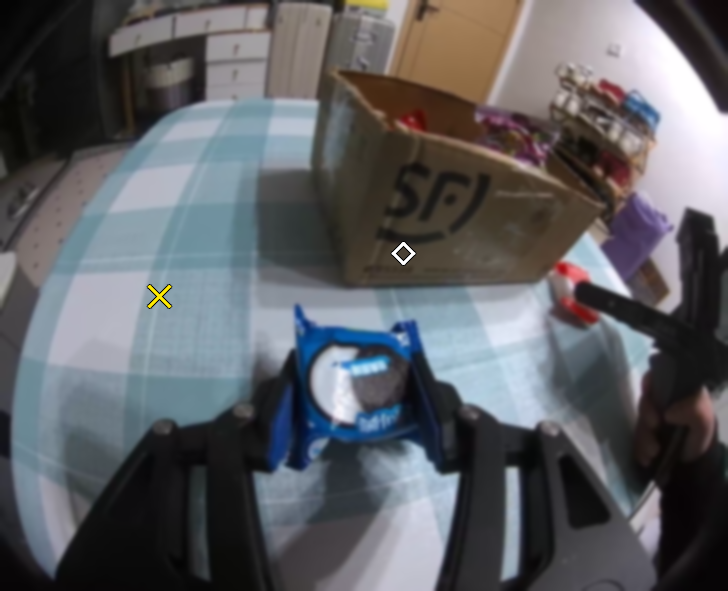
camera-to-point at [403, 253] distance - 6.3 inches
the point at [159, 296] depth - 5.7 inches
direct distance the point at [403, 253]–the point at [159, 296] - 6.0 inches
